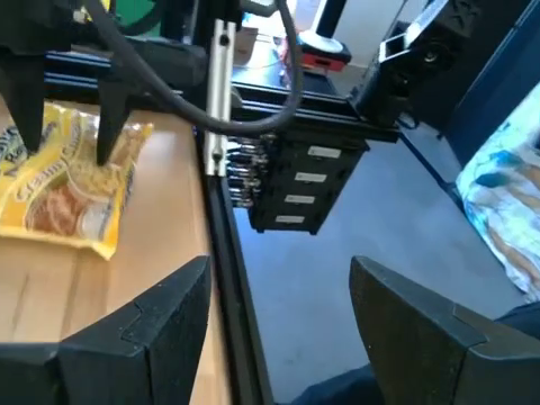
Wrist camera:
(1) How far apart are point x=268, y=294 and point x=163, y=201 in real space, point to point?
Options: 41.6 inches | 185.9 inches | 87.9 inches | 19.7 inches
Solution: 41.6 inches
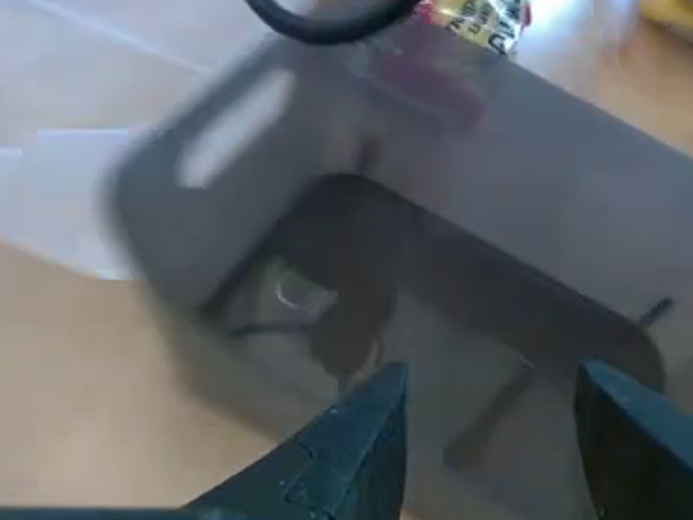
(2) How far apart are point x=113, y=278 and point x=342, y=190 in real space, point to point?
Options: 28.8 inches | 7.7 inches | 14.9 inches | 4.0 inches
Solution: 4.0 inches
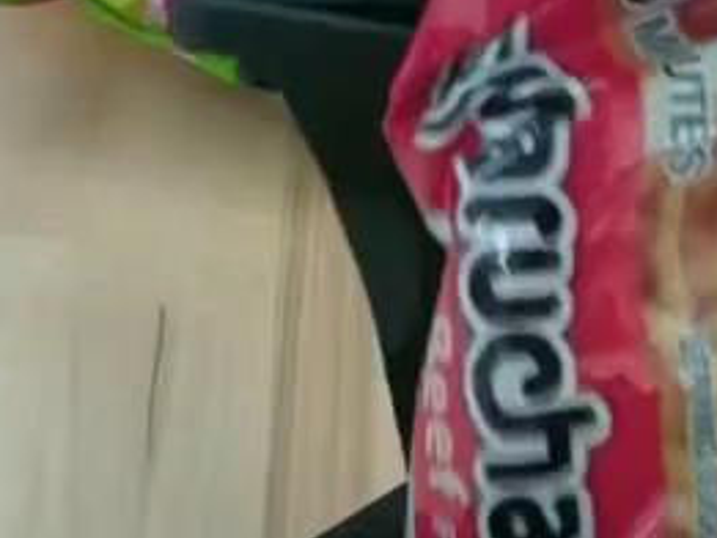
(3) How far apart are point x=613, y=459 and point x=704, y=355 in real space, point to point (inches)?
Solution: 0.4 inches
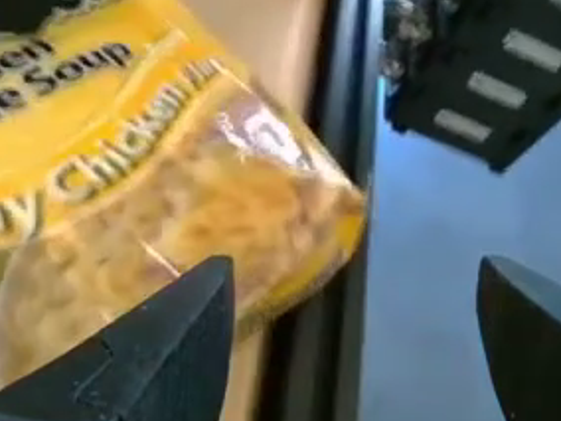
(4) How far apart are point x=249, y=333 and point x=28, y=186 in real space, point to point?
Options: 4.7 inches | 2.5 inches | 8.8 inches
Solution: 2.5 inches
